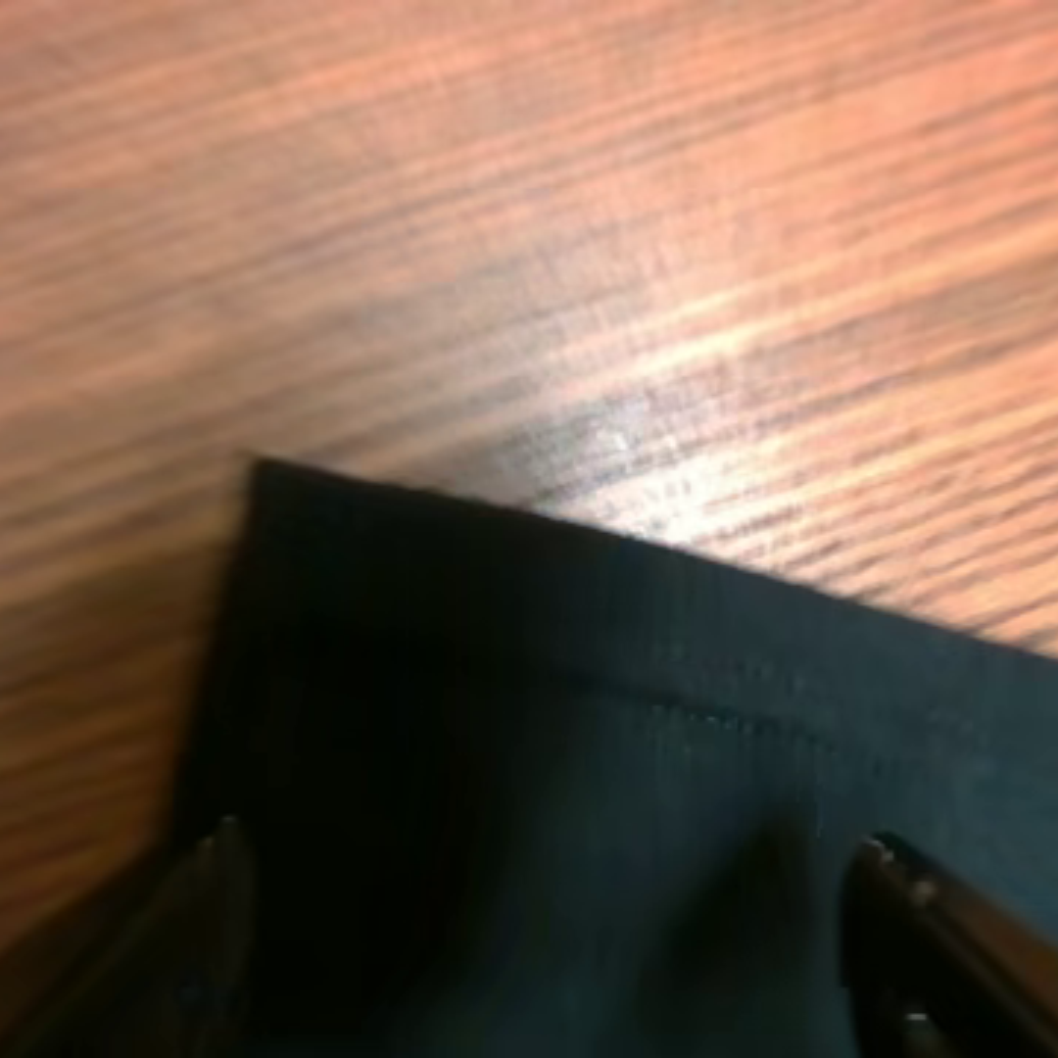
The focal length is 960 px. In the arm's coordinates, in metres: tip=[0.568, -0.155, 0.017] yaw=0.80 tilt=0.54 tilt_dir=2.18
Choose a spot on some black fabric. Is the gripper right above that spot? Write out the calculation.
Black fabric: at (559, 739)
Spot straight below the gripper: (531, 839)
Error right in the image ≈ 0.003 m
Error up in the image ≈ 0.011 m
Image right, in the arm's axes = (cos(yaw), sin(yaw)) = (cos(0.80), sin(0.80)) = (0.697, 0.717)
Image up, in the arm's axes = (-sin(yaw), cos(yaw)) = (-0.717, 0.697)
Move = error right × image right + error up × image up = 0.003 × (0.697, 0.717) + 0.011 × (-0.717, 0.697) = (-0.006, 0.010) m
Target = tip + move = (0.568, -0.155) + (-0.006, 0.010) = (0.562, -0.145) m
Distance to move = √((-0.006)² + 0.010²) = 0.012 m
Lined up (within 0.02 m)? 0.012 < 0.02, so yes
